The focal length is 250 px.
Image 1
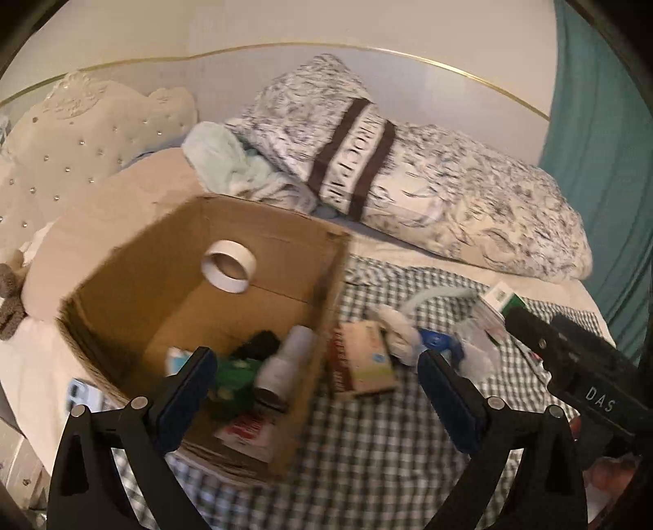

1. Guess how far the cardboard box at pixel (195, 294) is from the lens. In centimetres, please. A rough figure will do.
Estimated at 36 centimeters.
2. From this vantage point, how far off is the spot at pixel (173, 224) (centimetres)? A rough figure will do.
Its depth is about 28 centimeters.
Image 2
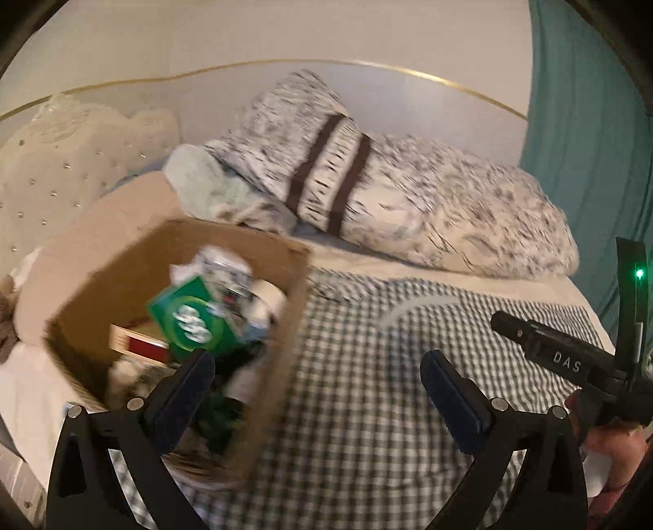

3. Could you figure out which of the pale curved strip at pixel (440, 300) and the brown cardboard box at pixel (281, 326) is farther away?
The pale curved strip is further.
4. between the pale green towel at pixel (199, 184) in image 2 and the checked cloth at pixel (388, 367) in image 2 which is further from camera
The more distant is the pale green towel.
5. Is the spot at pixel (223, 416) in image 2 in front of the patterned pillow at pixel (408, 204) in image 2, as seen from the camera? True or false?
True.
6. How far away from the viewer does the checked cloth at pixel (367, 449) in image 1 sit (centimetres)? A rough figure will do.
I'd estimate 23 centimeters.
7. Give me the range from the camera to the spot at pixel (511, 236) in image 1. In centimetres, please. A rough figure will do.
The depth is 47 centimeters.
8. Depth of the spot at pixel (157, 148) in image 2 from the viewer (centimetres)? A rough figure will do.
Depth: 104 centimeters.
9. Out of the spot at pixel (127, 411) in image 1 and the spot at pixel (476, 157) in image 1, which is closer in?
It's the spot at pixel (127, 411) in image 1.
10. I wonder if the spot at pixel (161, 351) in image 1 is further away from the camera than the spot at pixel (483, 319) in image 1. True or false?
False.
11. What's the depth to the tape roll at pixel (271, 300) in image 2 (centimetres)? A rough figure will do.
It's about 32 centimeters away.
